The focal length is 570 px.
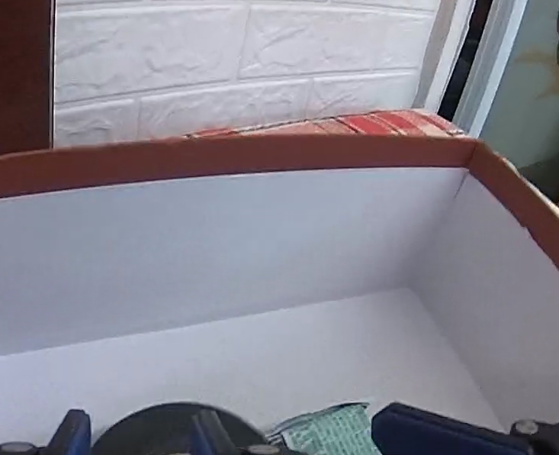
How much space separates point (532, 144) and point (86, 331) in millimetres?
1003

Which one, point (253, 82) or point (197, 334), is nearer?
point (197, 334)

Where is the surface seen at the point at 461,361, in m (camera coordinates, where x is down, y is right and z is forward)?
(0.069, 0.103, 0.298)

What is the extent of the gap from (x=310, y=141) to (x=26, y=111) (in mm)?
197

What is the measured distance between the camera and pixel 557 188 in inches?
51.24

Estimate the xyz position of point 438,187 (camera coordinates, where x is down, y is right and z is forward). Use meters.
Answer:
(-0.021, 0.080, 0.278)

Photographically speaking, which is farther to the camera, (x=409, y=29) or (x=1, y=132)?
(x=409, y=29)

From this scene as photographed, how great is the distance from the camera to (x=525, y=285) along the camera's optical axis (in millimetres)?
261

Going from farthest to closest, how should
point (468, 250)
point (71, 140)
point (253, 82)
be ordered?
point (253, 82)
point (71, 140)
point (468, 250)

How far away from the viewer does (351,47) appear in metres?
0.548

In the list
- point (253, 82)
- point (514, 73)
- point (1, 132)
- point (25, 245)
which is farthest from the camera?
point (514, 73)

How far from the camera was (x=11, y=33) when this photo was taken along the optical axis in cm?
29.0

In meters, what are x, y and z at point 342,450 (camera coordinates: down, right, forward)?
(0.079, 0.026, 0.197)

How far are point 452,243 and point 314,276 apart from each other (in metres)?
0.079

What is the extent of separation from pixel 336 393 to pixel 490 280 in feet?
0.323

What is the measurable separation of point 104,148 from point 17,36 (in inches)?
6.63

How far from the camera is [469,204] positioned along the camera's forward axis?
0.932 ft

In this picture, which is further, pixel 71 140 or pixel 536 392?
pixel 71 140

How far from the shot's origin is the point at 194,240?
228mm

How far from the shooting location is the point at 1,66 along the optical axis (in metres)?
0.297

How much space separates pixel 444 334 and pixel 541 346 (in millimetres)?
68

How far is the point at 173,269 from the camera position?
0.766ft

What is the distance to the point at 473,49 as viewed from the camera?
2.304 feet
